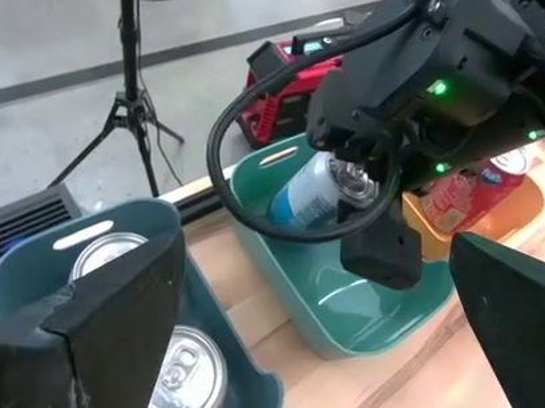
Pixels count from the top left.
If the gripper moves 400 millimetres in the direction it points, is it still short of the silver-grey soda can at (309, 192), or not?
no

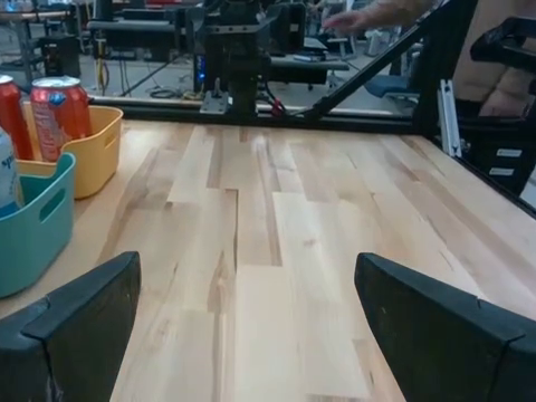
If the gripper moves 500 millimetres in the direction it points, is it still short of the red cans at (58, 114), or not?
no

